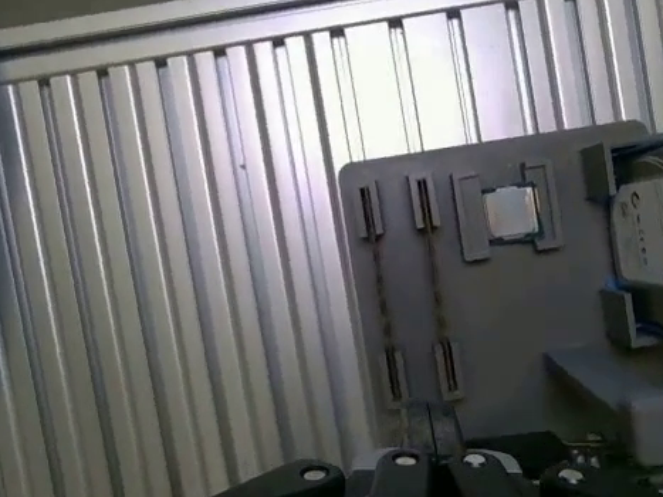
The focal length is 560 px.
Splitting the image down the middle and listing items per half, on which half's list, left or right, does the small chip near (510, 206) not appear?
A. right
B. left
B
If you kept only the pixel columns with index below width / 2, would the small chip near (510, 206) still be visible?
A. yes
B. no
B
